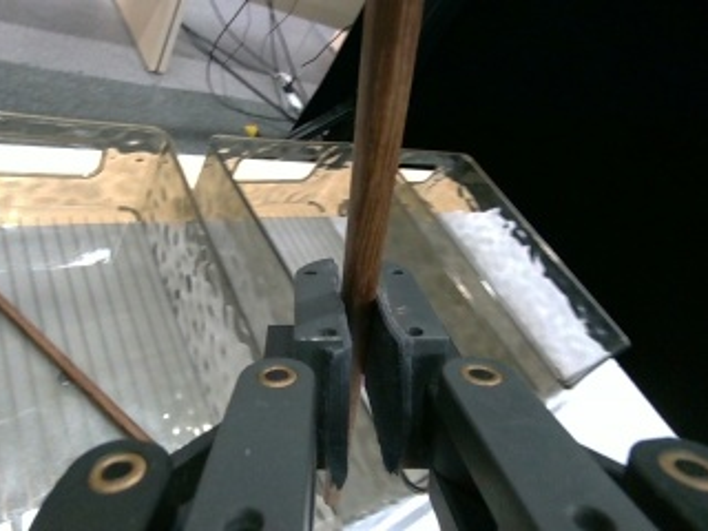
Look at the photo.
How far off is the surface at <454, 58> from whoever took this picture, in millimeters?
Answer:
about 1344 mm
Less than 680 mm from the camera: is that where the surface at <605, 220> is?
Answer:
no
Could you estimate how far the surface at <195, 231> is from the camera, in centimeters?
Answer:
about 28.1 cm
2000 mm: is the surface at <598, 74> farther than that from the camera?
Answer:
no
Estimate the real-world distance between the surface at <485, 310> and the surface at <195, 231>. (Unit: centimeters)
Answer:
about 23.9 cm
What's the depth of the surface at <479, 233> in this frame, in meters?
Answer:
about 0.569 m
